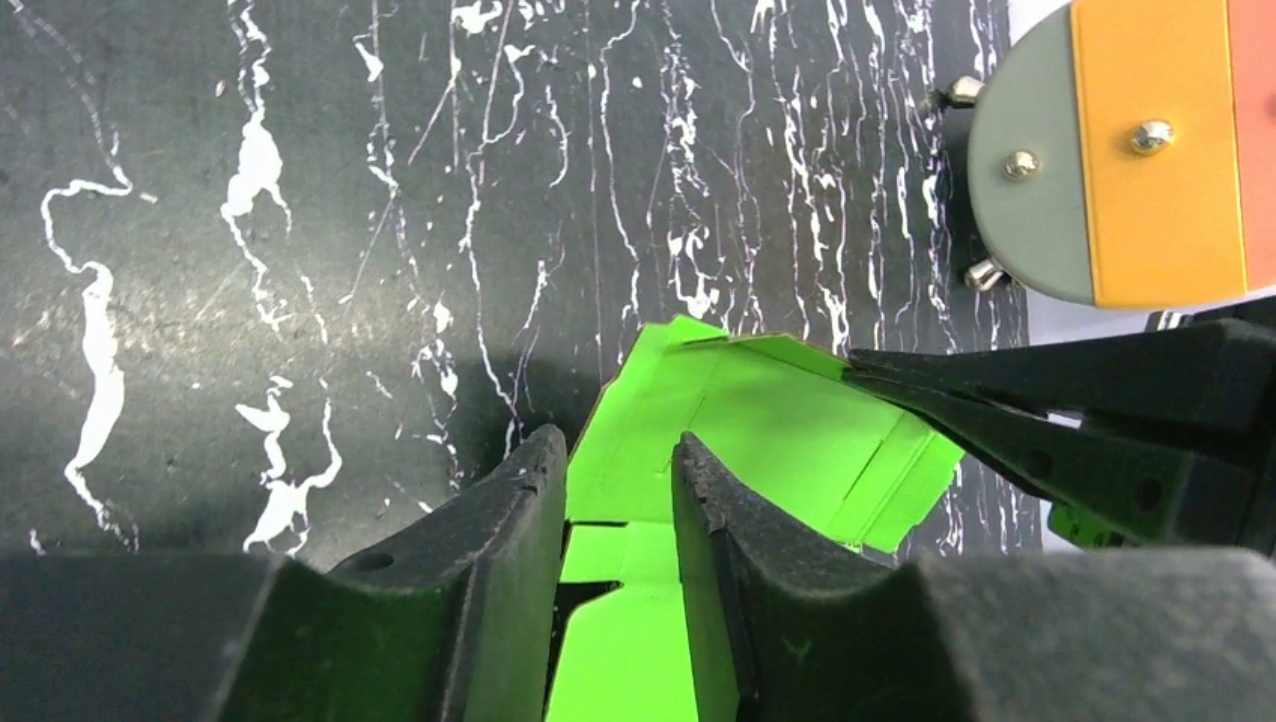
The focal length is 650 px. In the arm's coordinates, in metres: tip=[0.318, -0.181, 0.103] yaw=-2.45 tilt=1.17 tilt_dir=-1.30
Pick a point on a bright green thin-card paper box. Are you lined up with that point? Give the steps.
Bright green thin-card paper box: at (831, 452)
Going straight down, the gripper lands at: (430, 444)
Gap right in the picture ~ 0.146 m
Gap up in the picture ~ -0.003 m
Picture right, in the arm's axes = (cos(yaw), sin(yaw)) = (cos(-2.45), sin(-2.45)) = (-0.770, -0.638)
Picture up, in the arm's axes = (-sin(yaw), cos(yaw)) = (0.638, -0.770)
Move = gap right * picture right + gap up * picture up = 0.146 * (-0.770, -0.638) + (-0.003) * (0.638, -0.770) = (-0.114, -0.091) m
New position = tip + move = (0.318, -0.181) + (-0.114, -0.091) = (0.204, -0.272) m
Distance to move = sqrt((-0.114)**2 + (-0.091)**2) = 0.146 m
Lined up (within 0.02 m)? 0.146 >= 0.02, so no
